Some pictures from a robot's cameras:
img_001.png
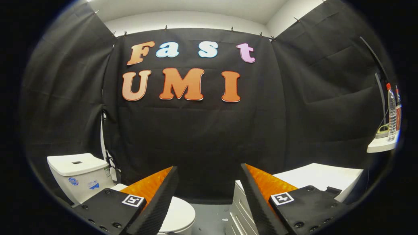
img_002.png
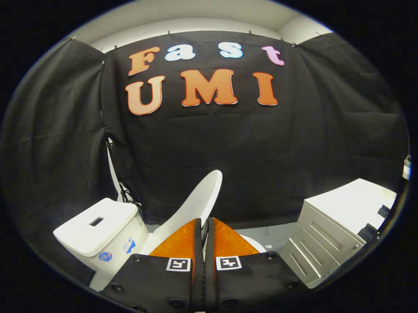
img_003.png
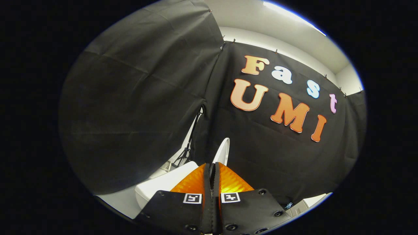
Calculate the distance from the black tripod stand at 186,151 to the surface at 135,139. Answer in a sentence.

The segment joining the black tripod stand at 186,151 and the surface at 135,139 has a length of 3.4 ft.

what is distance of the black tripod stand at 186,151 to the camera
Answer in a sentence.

From the look of it, the black tripod stand at 186,151 is 5.3 ft from the camera.

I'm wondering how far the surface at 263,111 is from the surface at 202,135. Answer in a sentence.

Between the surface at 202,135 and the surface at 263,111, the distance is 3.0 ft.

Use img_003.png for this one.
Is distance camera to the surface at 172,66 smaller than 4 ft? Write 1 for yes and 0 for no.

1

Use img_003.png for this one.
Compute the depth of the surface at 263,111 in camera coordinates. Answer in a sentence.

The surface at 263,111 is at a depth of 3.5 ft.

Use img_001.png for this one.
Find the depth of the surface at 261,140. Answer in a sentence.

The surface at 261,140 sits 4.3 ft from the camera.

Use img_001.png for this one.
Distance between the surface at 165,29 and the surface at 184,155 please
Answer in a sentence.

A straight line from the surface at 165,29 to the surface at 184,155 would be 6.2 ft long.

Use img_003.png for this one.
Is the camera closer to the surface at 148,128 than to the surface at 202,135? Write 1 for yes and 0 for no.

1

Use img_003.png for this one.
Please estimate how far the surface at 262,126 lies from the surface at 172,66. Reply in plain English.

Straight-line distance, the surface at 262,126 to the surface at 172,66: 3.6 ft.

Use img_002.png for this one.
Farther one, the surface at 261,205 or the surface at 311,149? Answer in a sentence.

Between the surface at 261,205 and the surface at 311,149, the more distant from the lens is the surface at 261,205.

